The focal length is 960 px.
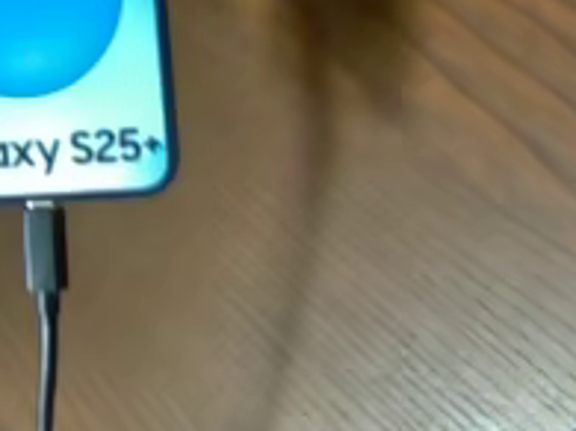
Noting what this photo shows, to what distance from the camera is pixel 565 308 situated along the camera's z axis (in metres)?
0.255

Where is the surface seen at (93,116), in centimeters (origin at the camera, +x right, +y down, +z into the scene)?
(-5.0, -2.5, 24.0)

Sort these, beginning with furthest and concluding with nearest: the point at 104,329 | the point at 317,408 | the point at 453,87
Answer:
the point at 104,329, the point at 317,408, the point at 453,87

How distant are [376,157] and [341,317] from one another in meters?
0.049

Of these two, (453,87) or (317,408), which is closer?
(453,87)

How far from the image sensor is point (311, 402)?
11.88 inches

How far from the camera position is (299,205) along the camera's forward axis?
1.001 feet

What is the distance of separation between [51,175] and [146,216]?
0.100 meters

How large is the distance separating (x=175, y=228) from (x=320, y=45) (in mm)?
84

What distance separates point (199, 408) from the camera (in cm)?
32.9

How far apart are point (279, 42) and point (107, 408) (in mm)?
150

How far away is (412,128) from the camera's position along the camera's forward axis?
0.924ft

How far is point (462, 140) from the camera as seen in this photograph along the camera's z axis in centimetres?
27.2

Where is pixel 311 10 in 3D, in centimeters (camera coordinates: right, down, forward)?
(0.7, -6.5, 30.3)

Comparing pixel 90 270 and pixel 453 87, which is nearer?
pixel 453 87

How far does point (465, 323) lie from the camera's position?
271mm

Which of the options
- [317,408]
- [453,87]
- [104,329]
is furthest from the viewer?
[104,329]

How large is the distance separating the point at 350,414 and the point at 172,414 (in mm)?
73

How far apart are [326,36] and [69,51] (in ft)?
0.307

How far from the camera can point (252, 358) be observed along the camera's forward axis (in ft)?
1.034

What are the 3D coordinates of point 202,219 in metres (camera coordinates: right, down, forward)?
(-0.030, 0.001, 0.329)

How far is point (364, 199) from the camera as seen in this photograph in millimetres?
291
